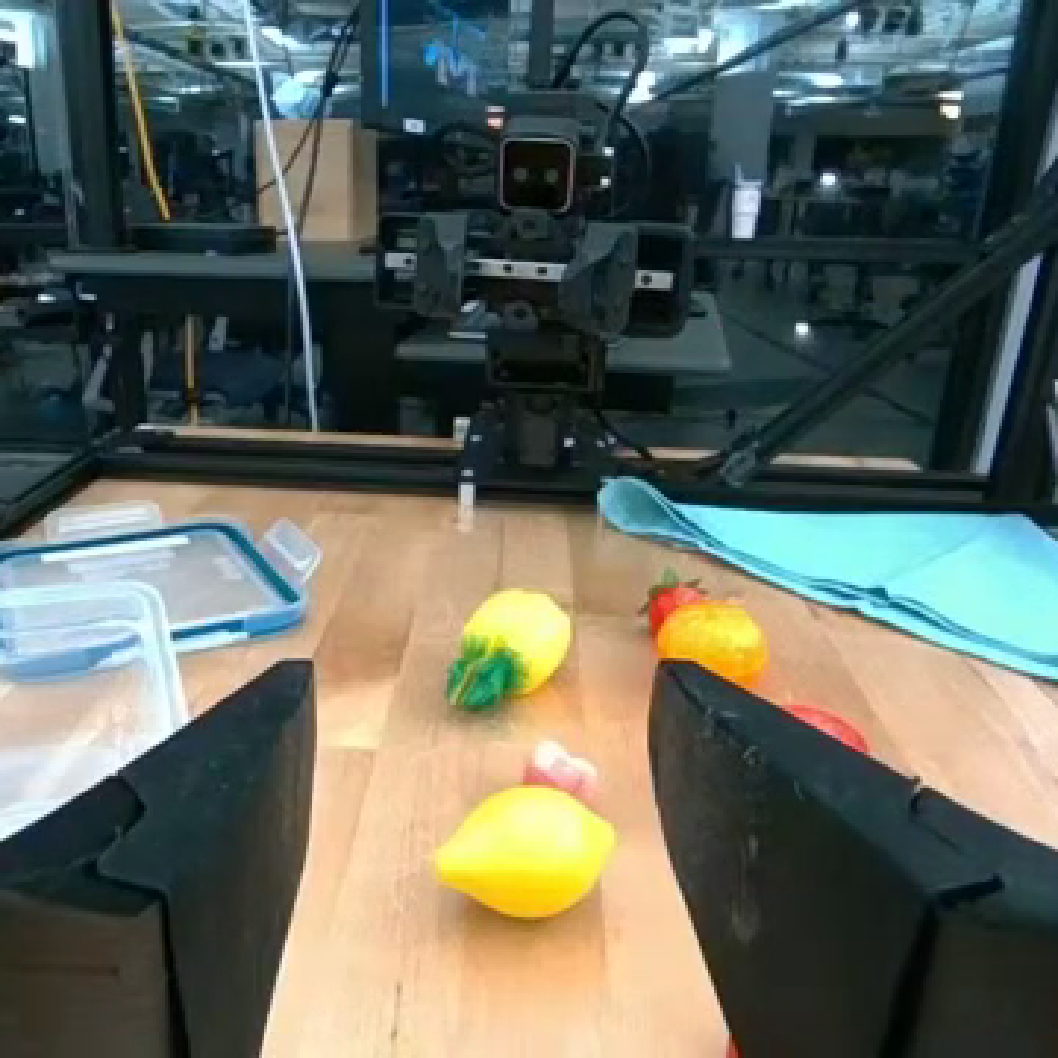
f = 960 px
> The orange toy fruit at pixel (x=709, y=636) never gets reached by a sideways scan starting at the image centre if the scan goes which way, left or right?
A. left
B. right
A.
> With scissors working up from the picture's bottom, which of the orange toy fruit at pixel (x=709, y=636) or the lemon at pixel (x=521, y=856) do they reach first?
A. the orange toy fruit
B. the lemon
B.
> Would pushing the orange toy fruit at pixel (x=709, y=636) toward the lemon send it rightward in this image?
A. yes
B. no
B.
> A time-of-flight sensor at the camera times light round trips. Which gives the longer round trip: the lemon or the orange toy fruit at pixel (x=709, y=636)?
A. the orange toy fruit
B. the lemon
A.
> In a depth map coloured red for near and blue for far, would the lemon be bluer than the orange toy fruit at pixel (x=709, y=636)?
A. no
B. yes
A.
